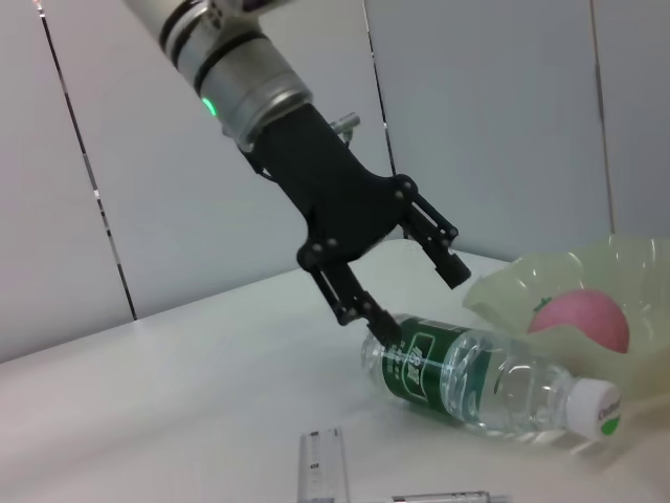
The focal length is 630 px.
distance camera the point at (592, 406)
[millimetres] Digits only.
348
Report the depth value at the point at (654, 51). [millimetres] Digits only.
499
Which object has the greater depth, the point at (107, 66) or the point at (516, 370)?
point at (107, 66)
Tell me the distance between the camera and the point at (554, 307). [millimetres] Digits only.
438
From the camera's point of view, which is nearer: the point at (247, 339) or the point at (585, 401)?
point at (585, 401)
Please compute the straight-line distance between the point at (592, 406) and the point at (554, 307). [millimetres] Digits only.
102
